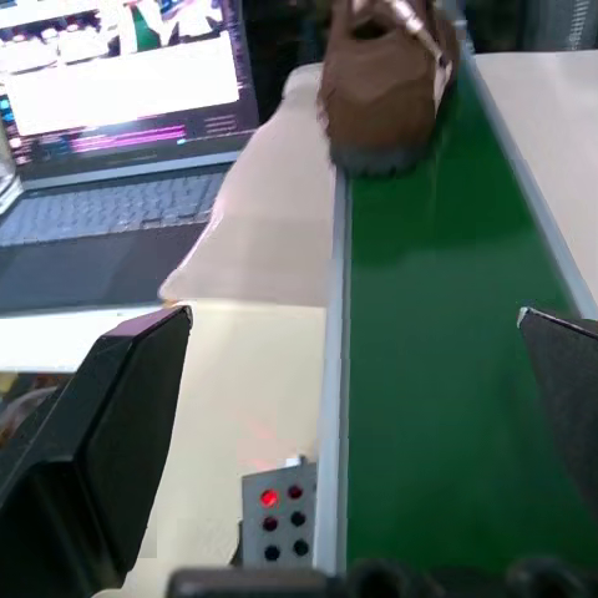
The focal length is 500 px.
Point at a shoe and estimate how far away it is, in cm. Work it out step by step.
Location: (385, 87)
Opposite edges: (320, 87), (449, 87)
Apparent size = 449 − 320 = 129 px
Real size ≈ 6.3 cm
Distance = focal length × real size ÷ apparent size = 500 × 6.3 ÷ 129 = 24.4 cm
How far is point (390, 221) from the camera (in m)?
0.211
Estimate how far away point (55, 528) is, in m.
0.061
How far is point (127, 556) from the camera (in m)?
0.071
